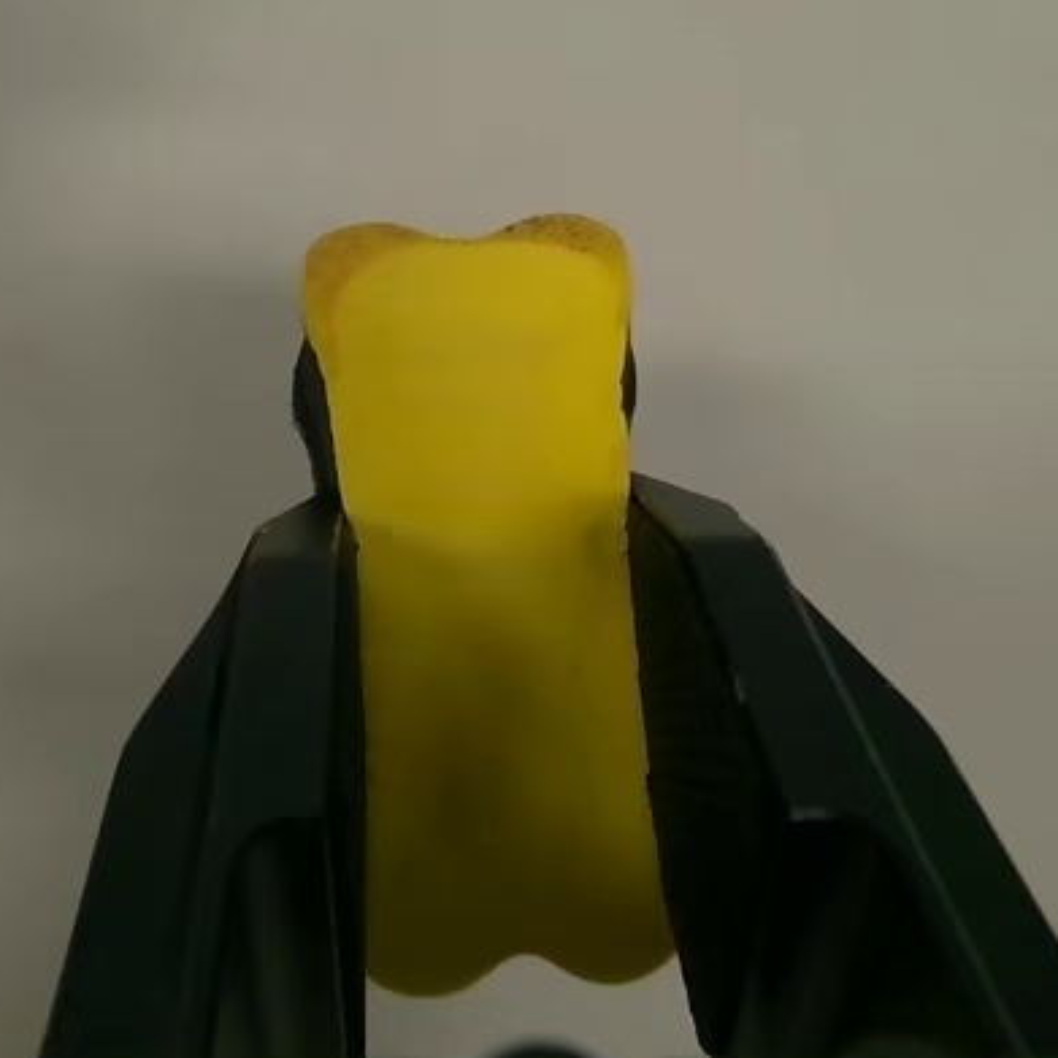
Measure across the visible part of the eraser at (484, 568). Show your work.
True size ~ 6.2 cm
Endpoints: (463, 240), (510, 955)
Size in the image = sqrt((510 - 463)**2 + (955 - 240)**2) = 717 px
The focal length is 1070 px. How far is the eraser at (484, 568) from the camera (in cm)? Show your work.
Distance from the camera = focal length * true size / size in the image = 1070 * 6.2 / 717 = 9.3 cm
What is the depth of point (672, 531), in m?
0.085
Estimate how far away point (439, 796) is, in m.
0.087
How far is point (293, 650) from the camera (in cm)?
7.4
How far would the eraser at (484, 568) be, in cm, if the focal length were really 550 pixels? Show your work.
Distance from the camera = focal length * true size / size in the image = 550 * 6.2 / 717 = 4.8 cm
